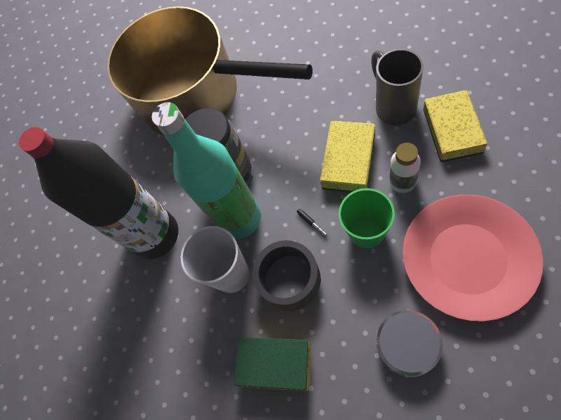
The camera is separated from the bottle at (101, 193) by 22.5 inches.
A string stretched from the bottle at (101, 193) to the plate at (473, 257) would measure 20.3 inches.
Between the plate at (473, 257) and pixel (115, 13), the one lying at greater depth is pixel (115, 13).
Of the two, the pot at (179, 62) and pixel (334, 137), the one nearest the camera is pixel (334, 137).
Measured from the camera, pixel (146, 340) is 28.3 inches away.
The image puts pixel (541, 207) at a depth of 27.1 inches.
